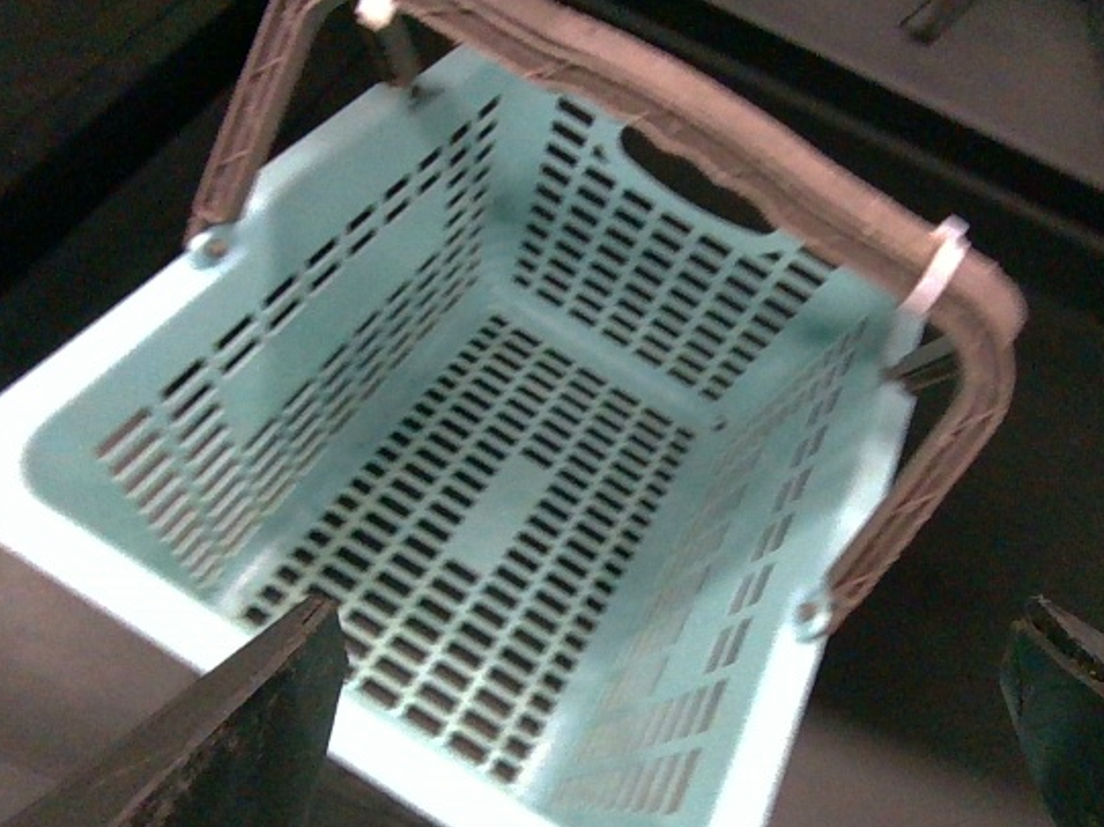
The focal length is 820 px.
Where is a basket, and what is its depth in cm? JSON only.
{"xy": [458, 380], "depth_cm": 54.0}
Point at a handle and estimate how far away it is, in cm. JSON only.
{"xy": [552, 43], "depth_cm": 26.6}
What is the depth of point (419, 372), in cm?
52.8
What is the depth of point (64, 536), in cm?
23.7
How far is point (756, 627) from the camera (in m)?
0.317
